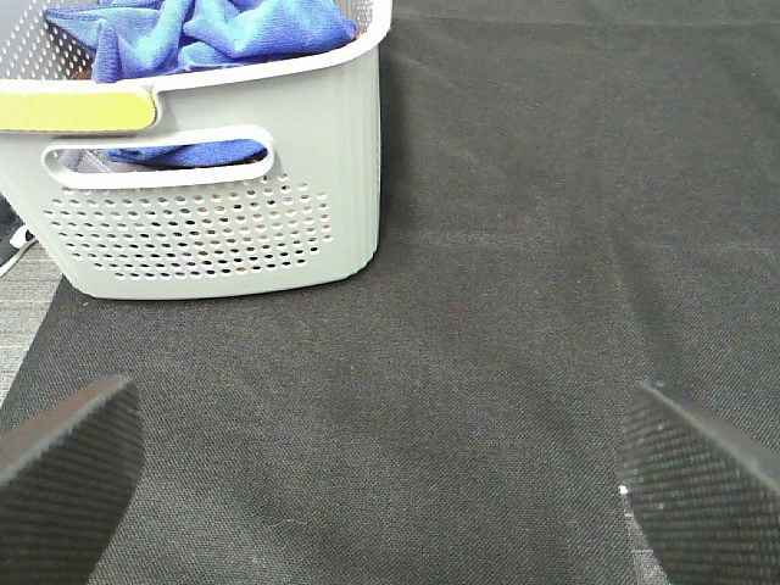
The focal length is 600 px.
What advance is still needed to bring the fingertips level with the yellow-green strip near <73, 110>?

19.9 centimeters

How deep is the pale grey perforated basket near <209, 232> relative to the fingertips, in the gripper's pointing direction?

26.6 centimeters

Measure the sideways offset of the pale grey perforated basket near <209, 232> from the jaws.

left: 11.0 centimeters

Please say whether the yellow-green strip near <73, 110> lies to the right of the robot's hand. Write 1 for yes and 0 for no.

0

